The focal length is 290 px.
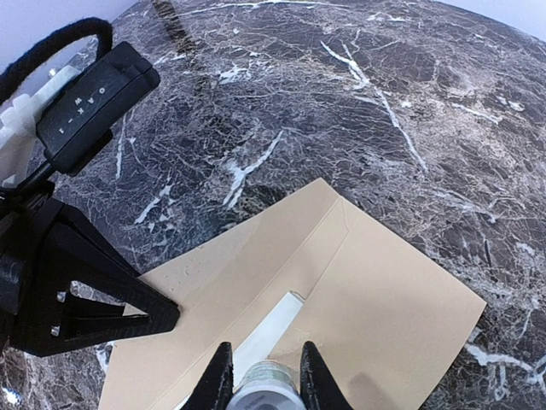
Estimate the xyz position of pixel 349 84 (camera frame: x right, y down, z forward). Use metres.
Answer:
(0.069, -0.100, 0.220)

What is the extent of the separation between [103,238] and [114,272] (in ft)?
0.073

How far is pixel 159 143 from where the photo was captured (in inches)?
9.33

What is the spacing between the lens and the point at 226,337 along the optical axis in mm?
151

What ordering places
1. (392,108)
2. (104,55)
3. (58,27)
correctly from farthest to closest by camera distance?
(58,27)
(392,108)
(104,55)

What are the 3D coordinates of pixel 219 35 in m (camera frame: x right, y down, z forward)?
(-0.053, -0.199, 0.301)

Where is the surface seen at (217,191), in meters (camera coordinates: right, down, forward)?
(-0.032, -0.010, 0.200)

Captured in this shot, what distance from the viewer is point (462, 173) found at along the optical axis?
164 mm

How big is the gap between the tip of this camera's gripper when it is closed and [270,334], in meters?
0.056

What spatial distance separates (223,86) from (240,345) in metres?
0.214

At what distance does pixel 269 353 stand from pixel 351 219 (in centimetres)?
8.9

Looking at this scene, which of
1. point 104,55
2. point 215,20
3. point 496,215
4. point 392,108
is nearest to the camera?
point 104,55

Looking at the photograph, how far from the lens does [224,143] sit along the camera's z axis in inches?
8.61

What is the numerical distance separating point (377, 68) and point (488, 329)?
0.707ft

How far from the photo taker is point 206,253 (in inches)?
7.03

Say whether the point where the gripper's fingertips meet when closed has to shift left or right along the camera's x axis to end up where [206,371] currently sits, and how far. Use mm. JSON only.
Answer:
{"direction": "left", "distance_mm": 17}

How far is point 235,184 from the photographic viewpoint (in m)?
0.199

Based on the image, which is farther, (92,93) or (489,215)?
(489,215)

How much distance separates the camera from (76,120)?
0.280 feet

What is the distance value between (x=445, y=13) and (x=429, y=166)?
9.45 inches

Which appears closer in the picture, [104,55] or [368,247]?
[104,55]

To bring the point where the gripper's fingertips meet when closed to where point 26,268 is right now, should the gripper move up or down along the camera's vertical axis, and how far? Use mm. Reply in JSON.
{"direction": "up", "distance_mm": 30}

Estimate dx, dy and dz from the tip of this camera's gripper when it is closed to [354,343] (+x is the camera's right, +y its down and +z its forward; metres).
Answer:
(0.046, 0.020, 0.042)

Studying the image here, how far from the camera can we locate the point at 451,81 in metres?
0.201

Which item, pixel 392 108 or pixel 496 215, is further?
pixel 392 108

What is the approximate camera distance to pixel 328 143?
0.649 feet

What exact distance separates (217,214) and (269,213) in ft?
0.117
